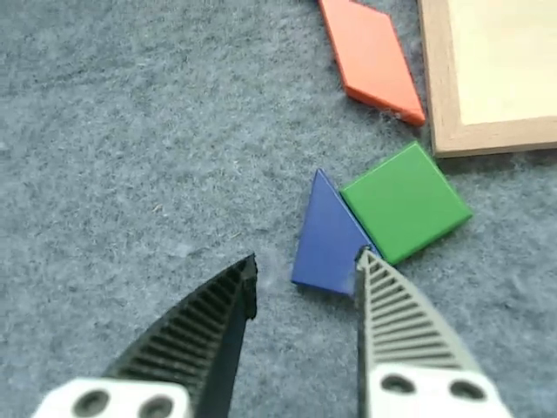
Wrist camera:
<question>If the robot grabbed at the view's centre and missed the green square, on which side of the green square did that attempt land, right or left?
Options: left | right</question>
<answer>left</answer>
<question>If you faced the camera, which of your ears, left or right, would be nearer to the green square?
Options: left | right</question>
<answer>left</answer>
